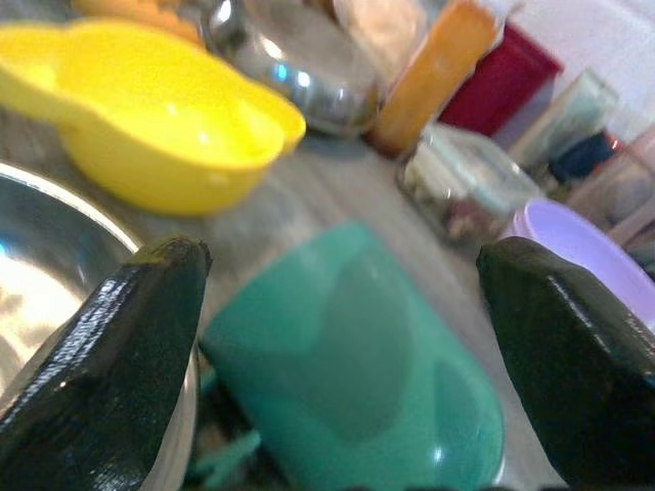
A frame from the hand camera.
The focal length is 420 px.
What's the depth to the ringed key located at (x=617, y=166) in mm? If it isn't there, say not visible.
not visible

